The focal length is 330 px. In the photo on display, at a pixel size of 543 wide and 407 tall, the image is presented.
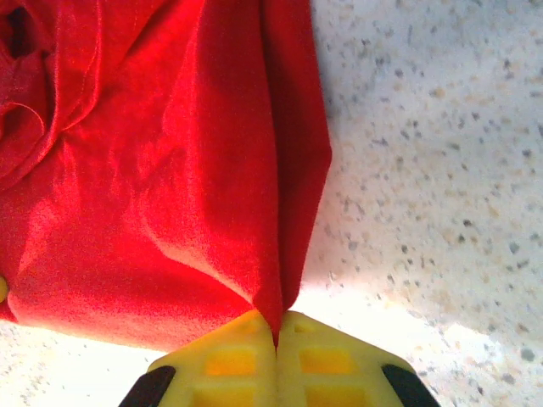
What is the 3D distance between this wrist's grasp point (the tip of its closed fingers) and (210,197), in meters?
0.04

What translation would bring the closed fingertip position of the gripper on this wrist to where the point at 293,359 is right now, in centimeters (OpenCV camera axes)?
(0.3, -0.4, -2.7)

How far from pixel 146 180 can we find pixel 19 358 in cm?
22.0

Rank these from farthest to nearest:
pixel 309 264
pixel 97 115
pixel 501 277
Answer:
pixel 97 115
pixel 309 264
pixel 501 277

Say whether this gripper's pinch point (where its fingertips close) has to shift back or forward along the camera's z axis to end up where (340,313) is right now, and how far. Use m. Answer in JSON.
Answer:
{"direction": "forward", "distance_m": 0.034}

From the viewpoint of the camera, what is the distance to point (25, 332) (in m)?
0.25

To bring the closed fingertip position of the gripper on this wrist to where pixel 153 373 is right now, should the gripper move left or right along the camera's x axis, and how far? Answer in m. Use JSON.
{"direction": "left", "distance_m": 0.024}

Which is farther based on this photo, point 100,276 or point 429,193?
point 100,276

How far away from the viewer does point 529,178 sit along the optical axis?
9.5cm

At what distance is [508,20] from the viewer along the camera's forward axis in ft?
0.30

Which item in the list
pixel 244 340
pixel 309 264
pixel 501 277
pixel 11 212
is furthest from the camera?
pixel 11 212

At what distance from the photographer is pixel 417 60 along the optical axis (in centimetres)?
10.5

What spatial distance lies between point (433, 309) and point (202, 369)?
0.08m

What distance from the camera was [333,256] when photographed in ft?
0.41

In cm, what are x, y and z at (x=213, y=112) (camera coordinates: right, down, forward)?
(-1.9, -3.0, 10.7)

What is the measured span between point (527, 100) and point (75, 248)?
19.9cm

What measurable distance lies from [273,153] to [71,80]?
0.12 meters

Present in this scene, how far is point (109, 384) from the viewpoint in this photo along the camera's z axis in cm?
20.5

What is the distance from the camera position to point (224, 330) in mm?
79

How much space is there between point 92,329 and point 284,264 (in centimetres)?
12.1

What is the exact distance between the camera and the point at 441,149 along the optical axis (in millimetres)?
105

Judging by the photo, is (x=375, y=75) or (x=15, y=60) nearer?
(x=375, y=75)

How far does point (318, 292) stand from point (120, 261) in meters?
0.10

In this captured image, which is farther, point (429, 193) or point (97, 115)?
point (97, 115)

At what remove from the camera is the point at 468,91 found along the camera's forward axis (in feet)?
0.33

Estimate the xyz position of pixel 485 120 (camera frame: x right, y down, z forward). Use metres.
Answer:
(0.064, -0.026, 0.098)

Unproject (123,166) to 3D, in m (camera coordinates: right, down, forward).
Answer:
(-0.071, -0.019, 0.158)
